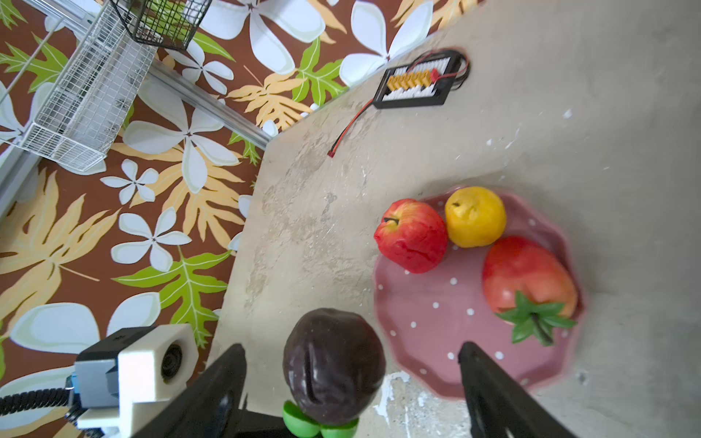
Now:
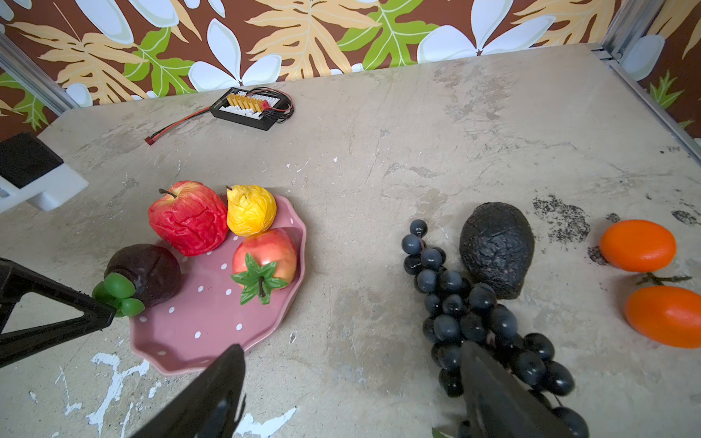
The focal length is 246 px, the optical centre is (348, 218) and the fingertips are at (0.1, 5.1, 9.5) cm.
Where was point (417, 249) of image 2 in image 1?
out of view
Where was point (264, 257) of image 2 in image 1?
[539, 293]
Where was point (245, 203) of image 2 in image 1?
[474, 216]
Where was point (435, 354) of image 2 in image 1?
out of view
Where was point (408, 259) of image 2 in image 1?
out of view
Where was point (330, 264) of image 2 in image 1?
[616, 278]
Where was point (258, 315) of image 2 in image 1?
[526, 349]
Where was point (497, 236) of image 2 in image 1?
out of view
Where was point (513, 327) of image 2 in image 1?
out of view
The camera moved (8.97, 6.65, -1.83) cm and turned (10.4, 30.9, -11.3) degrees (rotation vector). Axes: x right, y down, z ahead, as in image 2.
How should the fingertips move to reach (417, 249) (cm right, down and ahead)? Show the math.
In image 1: out of view, so can't triangulate
Depth by eye ≈ 23.4 cm
Right of the camera ≈ 6.5 cm
Down from the camera ≈ 2.7 cm
Offset = (right, down, depth) − fingertips = (6.5, 2.7, 23.4) − (0.1, 5.1, 9.5) = (6.4, -2.4, 13.9) cm
Would the fingertips close on that exact spot? no
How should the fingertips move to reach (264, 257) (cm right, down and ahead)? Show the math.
In image 1: (539, 293)
Lens distortion: small
Without the rotation = (539, 293) rotated by (-10.4, -30.9, 11.3) degrees = (366, 345)
Disparity in x = 366 − 264 = 102 px
Pixels from centre = 366 − 348 = 18 px
Depth = (focal length × move right − pixels from centre × move ahead) / disparity = (246 × 8.97 − 18 × (-1.83)) / 102 = (2206.62 − (-32.94)) / 102 = 2239.56 / 102 = 22.0 cm
Right of the camera ≈ -7.6 cm
Down from the camera ≈ 3.3 cm
Offset = (right, down, depth) − fingertips = (-7.6, 3.3, 22.0) − (0.1, 5.1, 9.5) = (-7.7, -1.8, 12.5) cm
Would the fingertips close on that exact spot? no
